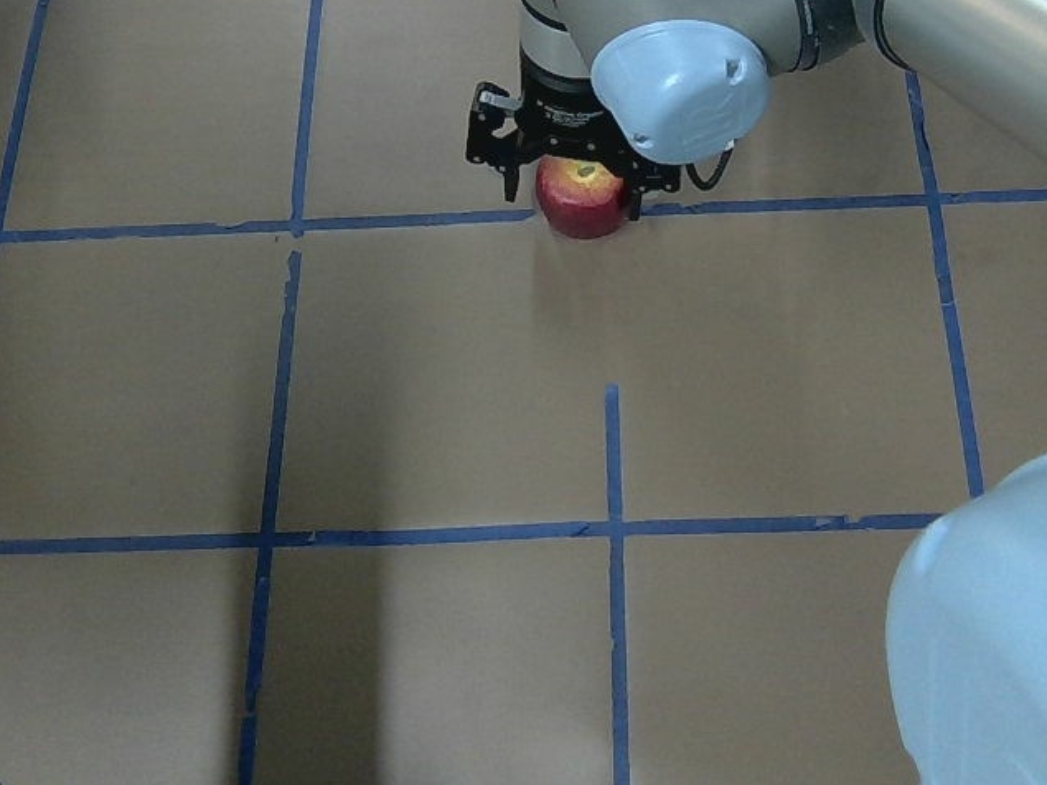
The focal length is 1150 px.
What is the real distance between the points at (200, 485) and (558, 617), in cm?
26.9
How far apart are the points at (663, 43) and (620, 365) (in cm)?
35.2
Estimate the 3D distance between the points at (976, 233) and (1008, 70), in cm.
43.6
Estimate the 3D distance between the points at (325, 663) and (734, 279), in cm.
39.0
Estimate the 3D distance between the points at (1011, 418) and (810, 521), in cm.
16.1
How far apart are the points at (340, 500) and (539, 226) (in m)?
0.247
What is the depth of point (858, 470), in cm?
79.5
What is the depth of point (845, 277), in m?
0.855
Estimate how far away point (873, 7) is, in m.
0.538
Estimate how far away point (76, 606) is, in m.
0.783
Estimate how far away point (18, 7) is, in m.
0.992
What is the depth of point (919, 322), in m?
0.834
